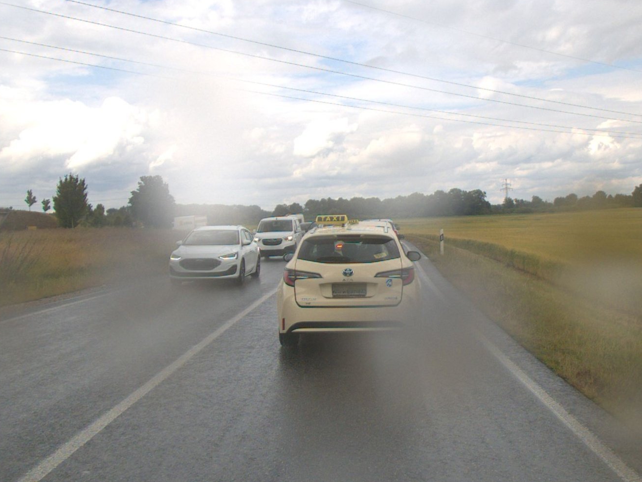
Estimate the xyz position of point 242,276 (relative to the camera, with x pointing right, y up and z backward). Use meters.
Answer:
(-1.98, -0.85, -20.23)

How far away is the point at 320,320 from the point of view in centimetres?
874

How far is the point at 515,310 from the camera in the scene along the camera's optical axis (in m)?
13.0

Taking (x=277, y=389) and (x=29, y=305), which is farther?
(x=29, y=305)

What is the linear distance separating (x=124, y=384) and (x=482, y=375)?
352cm

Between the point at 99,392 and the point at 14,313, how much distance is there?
25.7ft

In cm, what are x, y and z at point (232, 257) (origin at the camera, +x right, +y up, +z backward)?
(-223, -39, -2005)

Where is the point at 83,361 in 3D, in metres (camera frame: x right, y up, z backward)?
(-2.65, -1.29, -9.03)

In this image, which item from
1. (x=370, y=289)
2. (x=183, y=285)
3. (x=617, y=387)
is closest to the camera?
(x=617, y=387)

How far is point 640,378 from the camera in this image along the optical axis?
762 centimetres

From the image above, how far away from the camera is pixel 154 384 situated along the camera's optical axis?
768 cm

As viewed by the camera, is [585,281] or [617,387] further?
[585,281]

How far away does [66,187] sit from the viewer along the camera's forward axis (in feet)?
250

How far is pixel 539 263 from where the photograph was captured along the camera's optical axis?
94.6ft

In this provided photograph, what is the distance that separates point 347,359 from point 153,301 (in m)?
7.79

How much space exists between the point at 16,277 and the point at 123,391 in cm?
1581

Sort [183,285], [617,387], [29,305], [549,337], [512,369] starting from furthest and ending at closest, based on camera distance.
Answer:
[183,285], [29,305], [549,337], [512,369], [617,387]

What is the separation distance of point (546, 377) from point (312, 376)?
2348 mm

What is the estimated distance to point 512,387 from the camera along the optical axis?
285 inches

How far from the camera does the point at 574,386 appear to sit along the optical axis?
23.9 feet

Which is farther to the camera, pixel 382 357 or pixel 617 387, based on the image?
pixel 382 357

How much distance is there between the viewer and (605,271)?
22397 mm

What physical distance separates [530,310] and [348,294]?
536 cm
